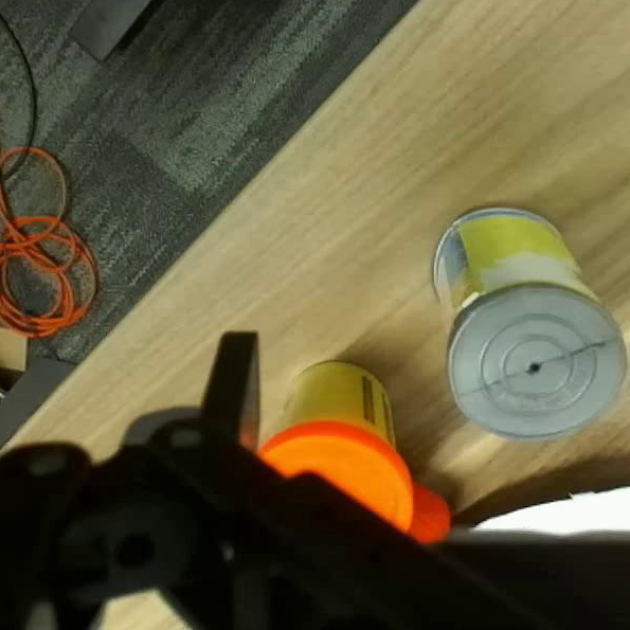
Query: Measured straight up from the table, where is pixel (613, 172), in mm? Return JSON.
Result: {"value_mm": 0}
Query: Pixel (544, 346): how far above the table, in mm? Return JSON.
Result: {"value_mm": 65}
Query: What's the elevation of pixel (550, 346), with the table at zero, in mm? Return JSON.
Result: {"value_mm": 65}
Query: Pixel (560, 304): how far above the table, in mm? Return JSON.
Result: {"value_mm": 63}
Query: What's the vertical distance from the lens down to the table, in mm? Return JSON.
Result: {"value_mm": 243}
